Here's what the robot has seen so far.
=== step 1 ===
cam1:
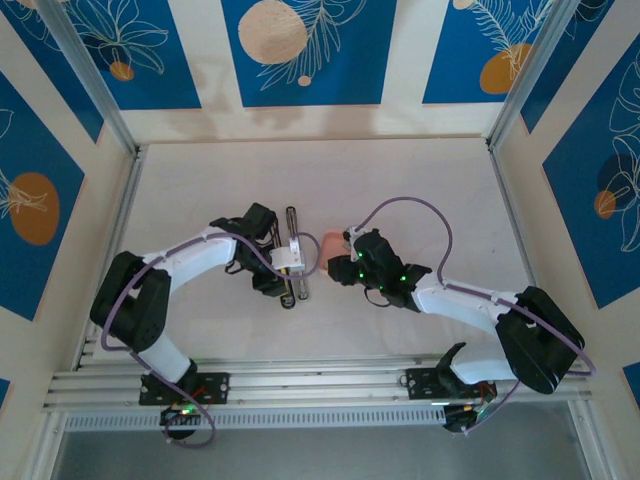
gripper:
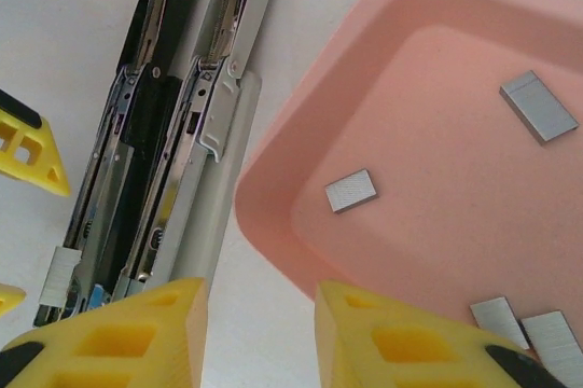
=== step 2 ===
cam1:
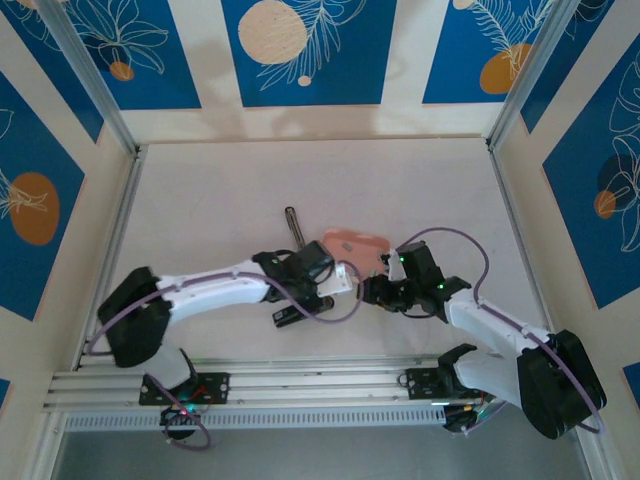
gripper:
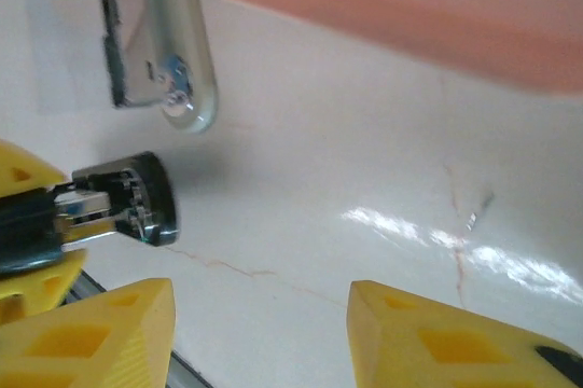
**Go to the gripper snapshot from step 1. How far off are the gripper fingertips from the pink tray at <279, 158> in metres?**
0.082

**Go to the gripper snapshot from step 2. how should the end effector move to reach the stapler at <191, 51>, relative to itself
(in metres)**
left: 0.030, up: 0.027, forward: 0.113

